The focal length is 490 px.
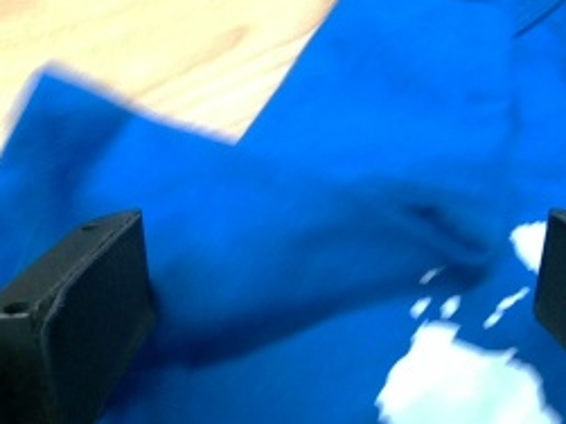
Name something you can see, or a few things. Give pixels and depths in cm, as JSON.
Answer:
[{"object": "T-shirt", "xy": [449, 122], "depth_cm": 11.5}]

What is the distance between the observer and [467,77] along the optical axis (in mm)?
126

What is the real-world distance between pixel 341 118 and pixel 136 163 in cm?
4.8

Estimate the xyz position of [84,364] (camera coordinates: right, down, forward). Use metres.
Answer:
(-0.028, 0.022, 0.071)

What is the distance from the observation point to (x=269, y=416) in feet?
0.277

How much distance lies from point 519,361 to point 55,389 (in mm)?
79

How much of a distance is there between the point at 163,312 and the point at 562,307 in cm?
7.0

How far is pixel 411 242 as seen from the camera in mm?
98

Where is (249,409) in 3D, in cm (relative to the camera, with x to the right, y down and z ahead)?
(-0.6, 3.4, 8.5)

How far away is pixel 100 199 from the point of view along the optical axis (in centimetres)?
10.4

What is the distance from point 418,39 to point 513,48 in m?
0.028

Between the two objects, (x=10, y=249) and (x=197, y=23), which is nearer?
(x=10, y=249)

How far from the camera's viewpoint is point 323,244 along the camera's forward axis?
9.6cm

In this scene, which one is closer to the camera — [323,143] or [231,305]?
[231,305]

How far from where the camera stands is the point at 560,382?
0.088 m

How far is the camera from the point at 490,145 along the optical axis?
0.368 ft

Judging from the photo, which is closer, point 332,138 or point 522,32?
point 332,138

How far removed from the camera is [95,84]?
0.502ft
